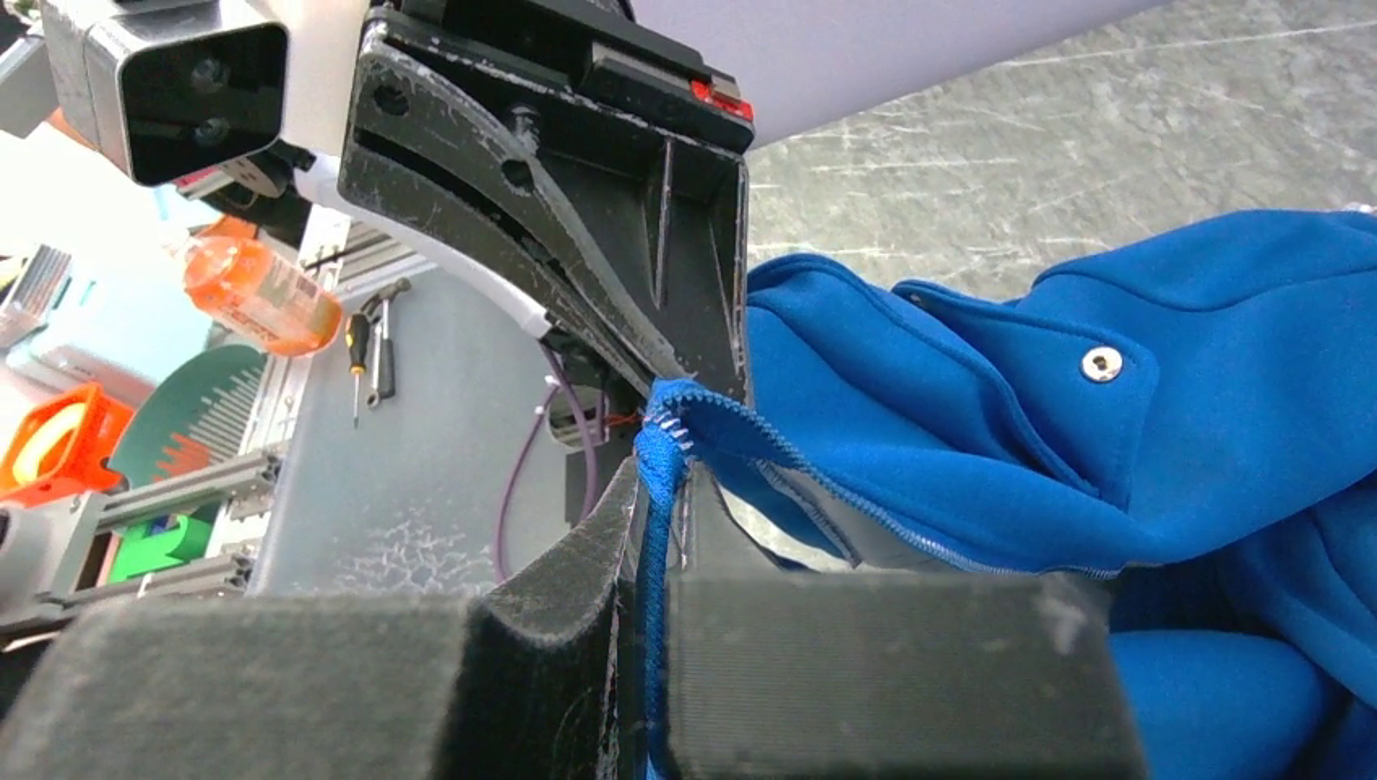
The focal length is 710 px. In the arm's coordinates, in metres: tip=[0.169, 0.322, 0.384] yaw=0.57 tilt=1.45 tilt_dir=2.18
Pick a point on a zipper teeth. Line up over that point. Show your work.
Zipper teeth: pixel (666, 418)
Where the gripper would land: (674, 475)
Gap right in the picture: about 0.004 m
Gap up in the picture: about 0.006 m
Picture right, in the arm's axes = (cos(yaw), sin(yaw)) = (cos(0.57), sin(0.57)) = (0.842, 0.540)
Picture up, in the arm's axes = (-sin(yaw), cos(yaw)) = (-0.540, 0.842)
Move = gap right * picture right + gap up * picture up = 0.004 * (0.842, 0.540) + 0.006 * (-0.540, 0.842) = (0.000, 0.007) m
Goal = tip + move = (0.169, 0.322) + (0.000, 0.007) = (0.169, 0.329) m
Distance to move = sqrt(0.000^2 + 0.007^2) = 0.007 m
Already lined up (within 0.02 m)? 0.007 < 0.02, so yes
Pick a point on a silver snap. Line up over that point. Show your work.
Silver snap: pixel (1101, 364)
Where the gripper would land: (674, 475)
Gap right in the picture: about 0.112 m
Gap up in the picture: about 0.079 m
Picture right, in the arm's axes = (cos(yaw), sin(yaw)) = (cos(0.57), sin(0.57)) = (0.842, 0.540)
Picture up, in the arm's axes = (-sin(yaw), cos(yaw)) = (-0.540, 0.842)
Move = gap right * picture right + gap up * picture up = 0.112 * (0.842, 0.540) + 0.079 * (-0.540, 0.842) = (0.052, 0.127) m
Goal = tip + move = (0.169, 0.322) + (0.052, 0.127) = (0.221, 0.449) m
Distance to move = sqrt(0.052^2 + 0.127^2) = 0.137 m
Already lined up (within 0.02 m)? 0.137 >= 0.02, so no
